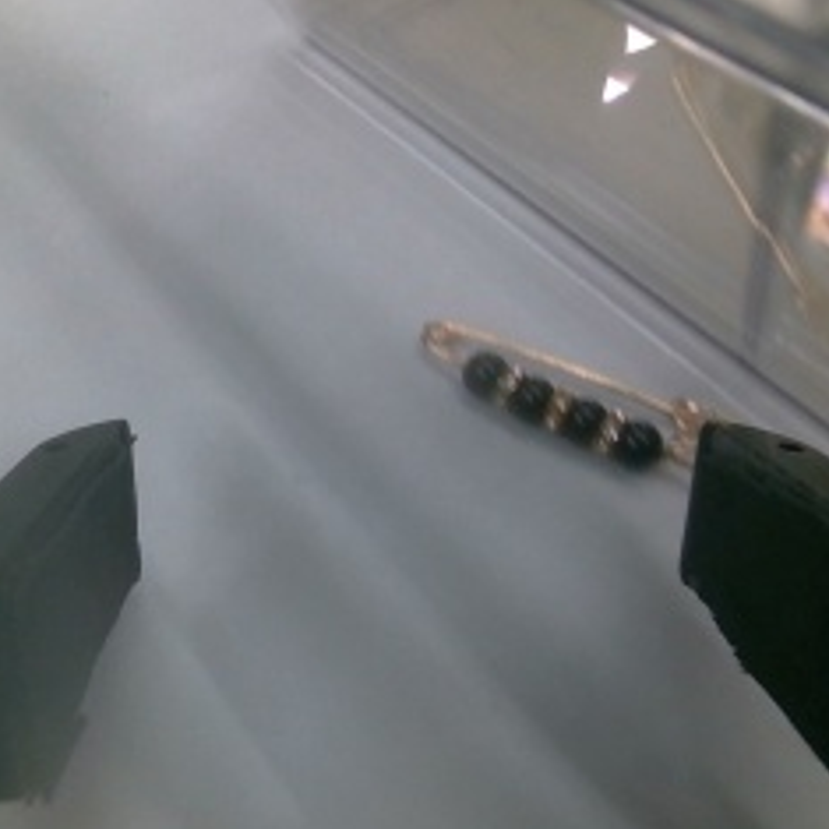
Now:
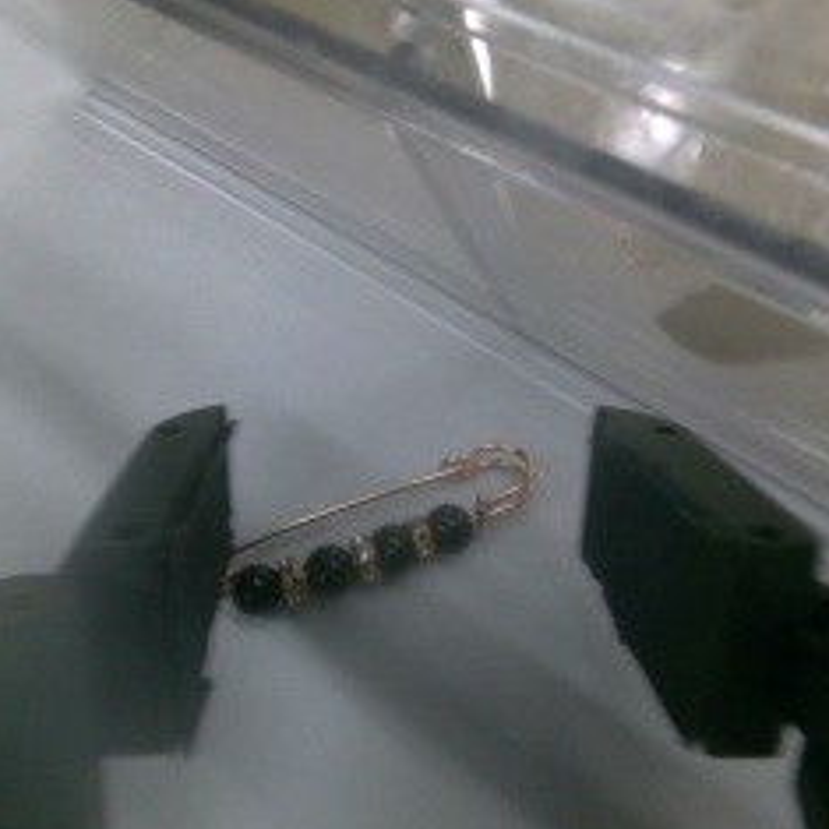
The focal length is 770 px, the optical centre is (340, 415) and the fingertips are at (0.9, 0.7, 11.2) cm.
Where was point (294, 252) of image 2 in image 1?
[504, 239]
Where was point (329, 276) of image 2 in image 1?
[539, 270]
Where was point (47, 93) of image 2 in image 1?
[263, 38]
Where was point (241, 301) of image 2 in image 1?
[441, 281]
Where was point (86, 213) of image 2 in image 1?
[290, 166]
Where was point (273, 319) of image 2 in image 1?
[471, 303]
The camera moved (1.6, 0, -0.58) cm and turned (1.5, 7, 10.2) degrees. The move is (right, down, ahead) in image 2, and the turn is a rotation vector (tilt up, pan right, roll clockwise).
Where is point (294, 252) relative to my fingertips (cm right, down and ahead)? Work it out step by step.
Same point in image 1: (504, 239)
Lens distortion: small
Without the rotation = (504, 239) rotated by (-1.5, -7, -10.2) degrees = (376, 245)
Disparity in x = 376 − 294 = 82 px
Pixels from centre = 376 − 340 = 36 px
Depth = (focal length × move right − pixels from centre × move ahead) / disparity = (770 × 1.6 − 36 × (-0.58)) / 82 = (1232 − (-20.88)) / 82 = 1252.88 / 82 = 15.3 cm
Right of the camera = (x − centre x) × depth / focal length = (294 − 340) × 15.3 / 770 = -0.9 cm
Down from the camera = (y − centre y) × depth / focal length = (252 − 415) × 15.3 / 770 = -3.2 cm
From the fingertips = (right, down, depth) − fingertips = (-0.9, -3.2, 15.3) − (0.9, 0.7, 11.2) = (-1.8, -3.9, 4.1) cm
Between the fingers? no
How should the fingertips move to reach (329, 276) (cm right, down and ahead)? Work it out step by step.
Same point in image 1: (539, 270)
Lens distortion: small
Without the rotation = (539, 270) rotated by (-1.5, -7, -10.2) degrees = (415, 270)
Disparity in x = 415 − 329 = 86 px
Pixels from centre = 415 − 340 = 75 px
Depth = (focal length × move right − pixels from centre × move ahead) / disparity = (770 × 1.6 − 75 × (-0.58)) / 86 = (1232 − (-43.5)) / 86 = 1275.5 / 86 = 14.8 cm
Right of the camera = (x − centre x) × depth / focal length = (329 − 340) × 14.8 / 770 = -0.2 cm
Down from the camera = (y − centre y) × depth / focal length = (276 − 415) × 14.8 / 770 = -2.7 cm
From the fingertips = (right, down, depth) − fingertips = (-0.2, -2.7, 14.8) − (0.9, 0.7, 11.2) = (-1.1, -3.4, 3.6) cm
Between the fingers? no
